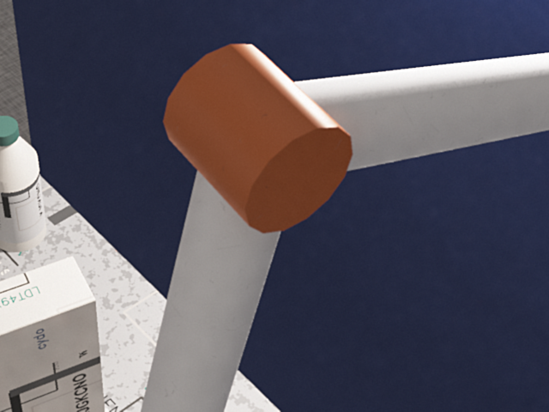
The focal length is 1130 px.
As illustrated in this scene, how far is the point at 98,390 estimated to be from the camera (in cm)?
101.9

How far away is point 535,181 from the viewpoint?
1043 millimetres

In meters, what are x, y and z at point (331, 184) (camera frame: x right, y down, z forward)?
(0.023, -0.008, 0.457)

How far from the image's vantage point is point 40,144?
1930 millimetres

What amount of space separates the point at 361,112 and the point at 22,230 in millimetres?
766

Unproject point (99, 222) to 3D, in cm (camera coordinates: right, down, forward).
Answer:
(-29.3, 2.8, 189.6)

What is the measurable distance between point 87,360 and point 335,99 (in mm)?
574

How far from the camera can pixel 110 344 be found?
112.6 cm

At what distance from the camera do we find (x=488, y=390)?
4.149 ft

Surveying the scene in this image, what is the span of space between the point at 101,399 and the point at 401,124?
0.620 meters

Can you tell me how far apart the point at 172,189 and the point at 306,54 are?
46.6 centimetres

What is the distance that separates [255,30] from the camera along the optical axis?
1271 mm

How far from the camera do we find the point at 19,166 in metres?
1.116

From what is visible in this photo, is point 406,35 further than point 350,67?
No

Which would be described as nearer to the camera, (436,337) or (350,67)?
(350,67)

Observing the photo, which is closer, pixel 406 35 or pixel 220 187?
pixel 220 187

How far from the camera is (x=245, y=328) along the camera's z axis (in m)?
0.511
